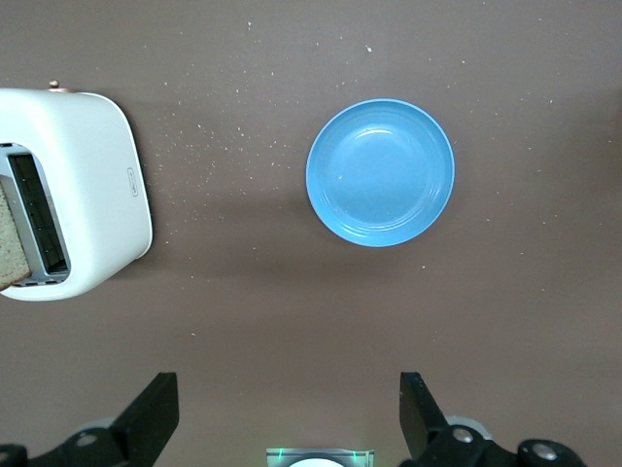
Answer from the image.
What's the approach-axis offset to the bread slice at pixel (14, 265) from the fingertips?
8.7 inches

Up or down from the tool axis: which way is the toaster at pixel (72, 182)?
Up

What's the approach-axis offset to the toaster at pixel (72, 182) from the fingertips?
8.9 inches

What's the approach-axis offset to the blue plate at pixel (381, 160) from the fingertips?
14.3 inches

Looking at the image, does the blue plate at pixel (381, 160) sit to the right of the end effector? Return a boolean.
True

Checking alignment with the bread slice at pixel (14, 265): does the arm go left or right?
Left

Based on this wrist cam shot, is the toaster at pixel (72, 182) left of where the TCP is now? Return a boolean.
True

